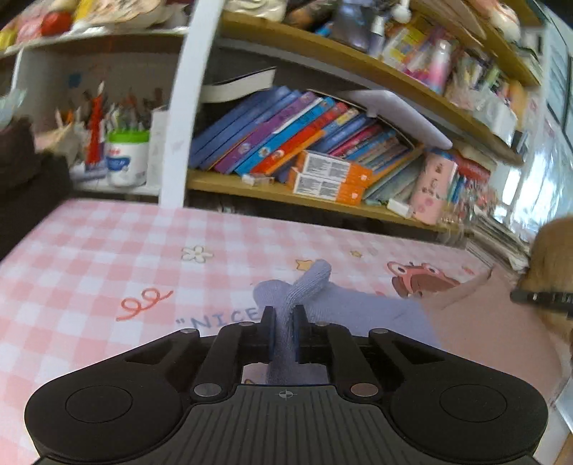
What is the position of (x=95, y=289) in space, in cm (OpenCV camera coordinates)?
(-18.2, 4.1, 20.5)

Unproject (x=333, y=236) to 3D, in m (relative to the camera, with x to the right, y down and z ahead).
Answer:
(0.079, -0.017, 0.454)

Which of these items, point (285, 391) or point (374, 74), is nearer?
point (285, 391)

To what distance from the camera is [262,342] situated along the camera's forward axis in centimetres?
9.3

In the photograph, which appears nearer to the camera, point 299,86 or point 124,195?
point 124,195

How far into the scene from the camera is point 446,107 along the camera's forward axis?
0.450m

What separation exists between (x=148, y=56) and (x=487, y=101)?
0.813 meters

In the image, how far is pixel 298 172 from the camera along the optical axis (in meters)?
0.475

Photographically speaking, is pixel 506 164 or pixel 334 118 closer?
pixel 334 118

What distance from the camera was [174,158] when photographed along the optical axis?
36.9cm

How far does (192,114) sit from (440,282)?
483mm

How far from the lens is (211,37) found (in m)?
0.288

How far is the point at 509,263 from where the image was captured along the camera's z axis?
480mm

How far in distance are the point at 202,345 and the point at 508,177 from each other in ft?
3.257

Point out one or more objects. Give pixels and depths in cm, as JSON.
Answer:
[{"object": "white jar", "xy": [127, 157], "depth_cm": 39.6}, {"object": "wooden bookshelf", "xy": [287, 195], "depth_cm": 46.8}, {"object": "pink checked table mat", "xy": [107, 257], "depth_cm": 25.0}]

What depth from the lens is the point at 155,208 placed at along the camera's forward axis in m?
0.382

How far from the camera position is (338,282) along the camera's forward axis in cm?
33.1

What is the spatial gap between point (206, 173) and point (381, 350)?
1.496 ft
